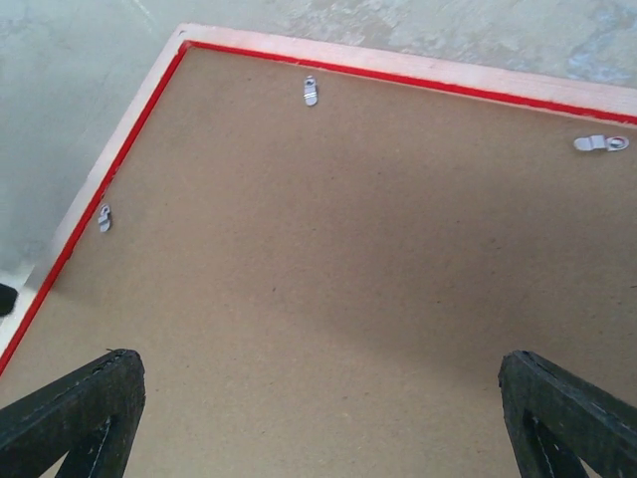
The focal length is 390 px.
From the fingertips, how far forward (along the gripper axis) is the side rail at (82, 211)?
Roughly 17.7 centimeters
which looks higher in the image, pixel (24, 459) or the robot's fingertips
The robot's fingertips
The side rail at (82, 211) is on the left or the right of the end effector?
Left
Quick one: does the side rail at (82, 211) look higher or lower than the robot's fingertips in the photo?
Higher
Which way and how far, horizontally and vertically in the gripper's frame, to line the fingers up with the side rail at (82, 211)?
16.8 centimeters to the left, 3.1 centimeters down
